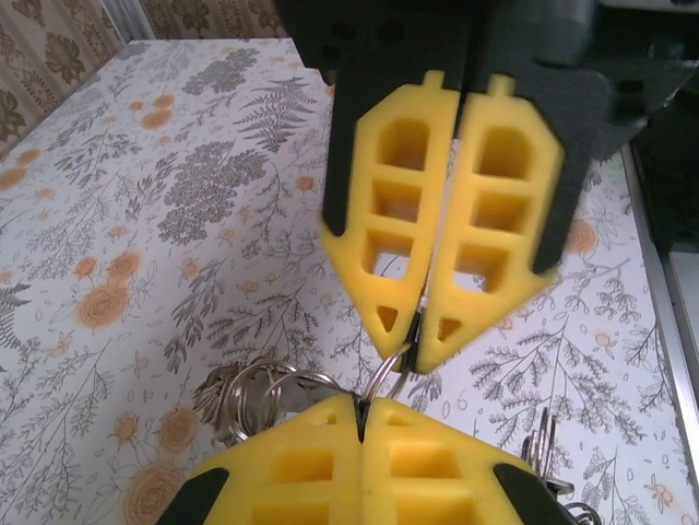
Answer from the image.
How far does point (537, 146) lie from the point of view of this shot (mm)? No need to be exact. Reply in plain English. That's 83 millimetres.
From the camera, how far is point (158, 434) (mm)? No need to be exact. Reply in plain English. Looks like 289 millimetres.
If you stretched a string from point (264, 113) straight to point (255, 456), how long would it be (mm)? No need to be exact. Reply in plain English. Best guess: 506 millimetres.
I need to know if point (255, 456) is closer than 200 millimetres to the camera. Answer yes or no. Yes.
Which is farther away in this picture, point (264, 113) or point (16, 265)? Reply in plain English. Point (264, 113), it's more distant.
Report the depth value at point (101, 195). Measure in mm. No need to be exact. Reply in plain English. Around 457 millimetres.
Say the depth of point (672, 243). Measure in mm. No need to be exact. Reply in plain English. I'd say 328 millimetres.
